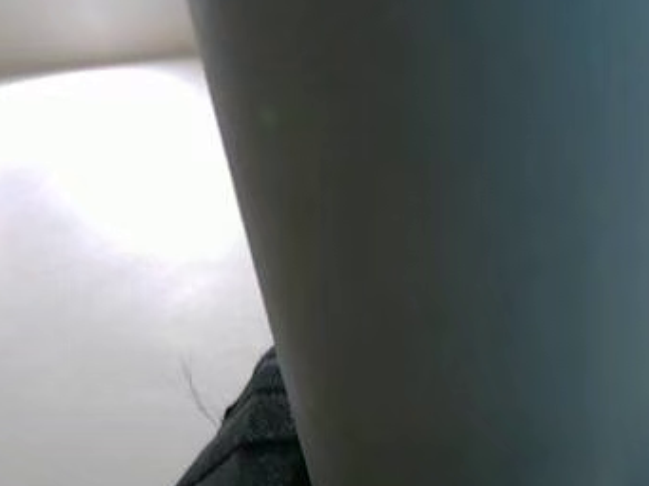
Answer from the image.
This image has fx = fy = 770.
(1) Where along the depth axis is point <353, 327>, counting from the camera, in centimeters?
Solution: 5.5 centimeters, roughly.
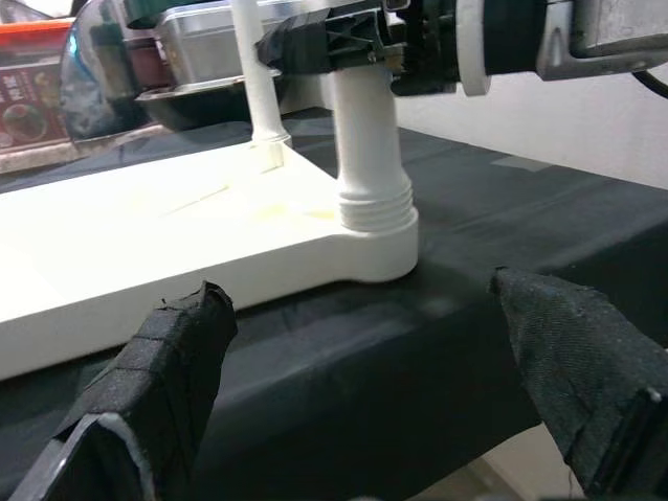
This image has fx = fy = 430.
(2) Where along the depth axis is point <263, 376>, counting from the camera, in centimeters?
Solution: 21.2 centimeters, roughly.
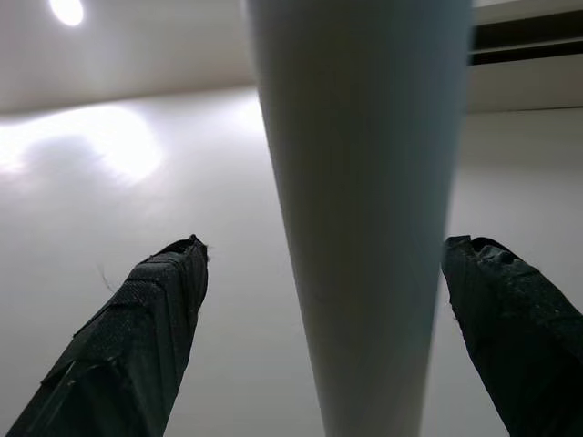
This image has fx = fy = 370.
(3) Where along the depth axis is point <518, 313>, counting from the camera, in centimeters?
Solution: 6.9 centimeters, roughly.
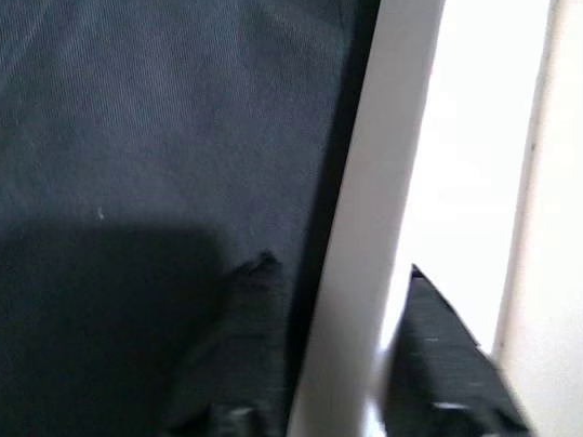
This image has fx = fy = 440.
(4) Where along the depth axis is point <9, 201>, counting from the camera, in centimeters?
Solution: 9.0 centimeters, roughly.
